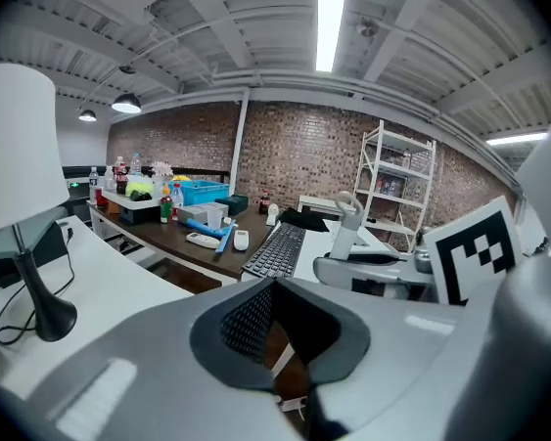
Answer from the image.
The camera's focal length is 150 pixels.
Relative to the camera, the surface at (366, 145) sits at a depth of 80.6 in.
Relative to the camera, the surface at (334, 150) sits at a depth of 85.7 in.
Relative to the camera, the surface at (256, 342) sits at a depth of 3.3 in.
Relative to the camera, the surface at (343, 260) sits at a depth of 6.0 in.
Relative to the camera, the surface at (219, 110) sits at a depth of 87.0 in.
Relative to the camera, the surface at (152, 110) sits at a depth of 90.0 in.
